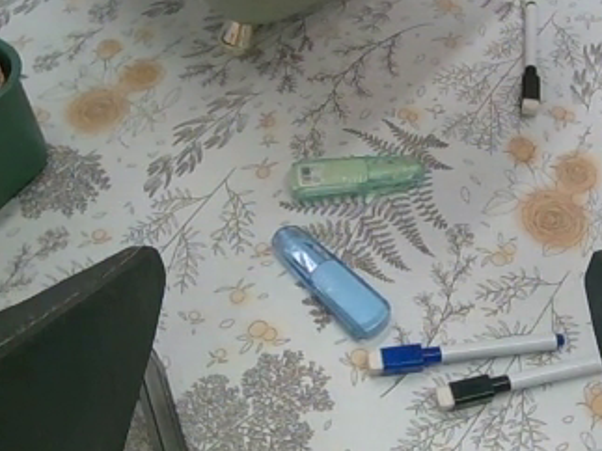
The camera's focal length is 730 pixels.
Say whether the green highlighter @ column 355, row 176 is less than 20 cm from the pincer tips. Reply YES or NO. Answer: NO
Please find the distance between the blue highlighter @ column 347, row 297 and the gripper's fingertips. (Unit: cm) No need to be exact. Answer: Approximately 27 cm.
